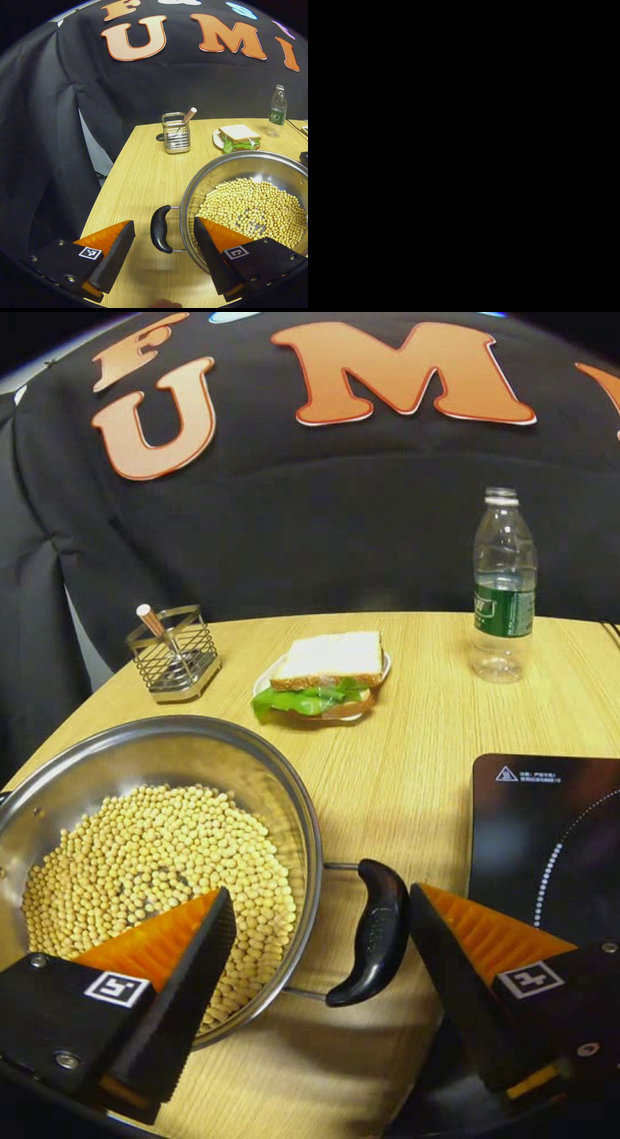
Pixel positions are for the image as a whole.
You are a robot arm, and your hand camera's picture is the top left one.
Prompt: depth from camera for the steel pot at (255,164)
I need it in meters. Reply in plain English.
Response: Looking through the camera, the steel pot at (255,164) is about 0.219 meters away.

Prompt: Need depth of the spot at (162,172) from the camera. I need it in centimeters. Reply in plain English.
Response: The spot at (162,172) has a depth from the camera of 31.2 centimeters.

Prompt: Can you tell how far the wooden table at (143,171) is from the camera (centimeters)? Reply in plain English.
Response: Seen from the camera, the wooden table at (143,171) lies at a depth of 32.6 centimeters.

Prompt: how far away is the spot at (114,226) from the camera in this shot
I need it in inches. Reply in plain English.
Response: The distance between the lens and the spot at (114,226) is 4.7 inches.

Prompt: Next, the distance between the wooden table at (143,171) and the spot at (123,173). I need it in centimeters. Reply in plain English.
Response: The spot at (123,173) lies at a distance from the wooden table at (143,171) of about 5.2 centimeters.

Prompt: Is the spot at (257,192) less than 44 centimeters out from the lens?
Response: yes

